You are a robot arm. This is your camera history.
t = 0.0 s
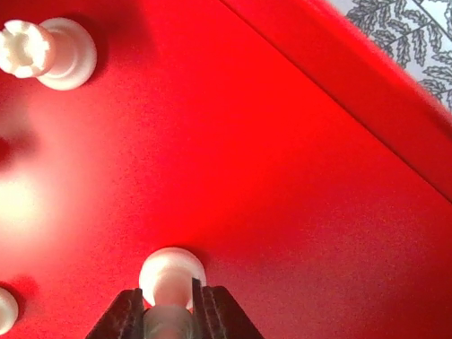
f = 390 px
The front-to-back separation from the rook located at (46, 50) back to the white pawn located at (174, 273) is 32 mm.
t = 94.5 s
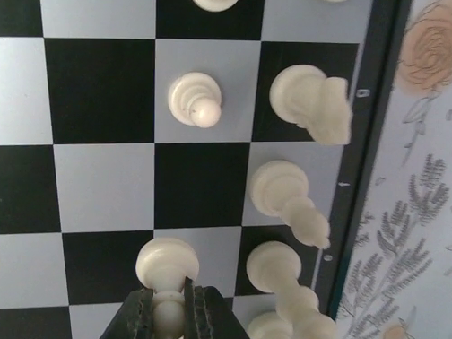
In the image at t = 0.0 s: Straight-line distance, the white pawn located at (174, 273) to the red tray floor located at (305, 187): 43 mm.
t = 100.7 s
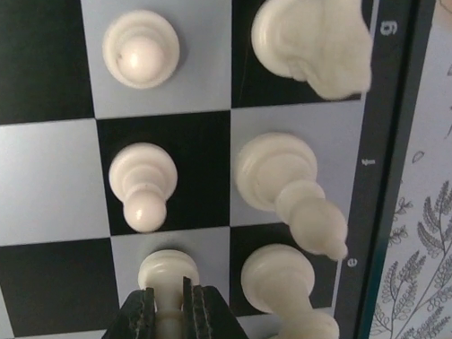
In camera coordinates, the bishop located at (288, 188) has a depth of 81 mm.
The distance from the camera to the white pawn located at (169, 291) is 97 mm.
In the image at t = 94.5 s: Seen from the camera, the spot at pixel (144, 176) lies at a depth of 125 mm.
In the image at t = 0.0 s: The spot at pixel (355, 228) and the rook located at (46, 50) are 90 mm apart.
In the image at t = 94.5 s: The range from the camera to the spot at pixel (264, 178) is 131 mm.
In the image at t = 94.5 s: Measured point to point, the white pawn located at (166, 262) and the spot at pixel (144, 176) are 34 mm apart.
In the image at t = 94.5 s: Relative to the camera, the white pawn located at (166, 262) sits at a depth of 101 mm.
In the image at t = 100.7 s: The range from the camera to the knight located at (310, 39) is 70 mm.
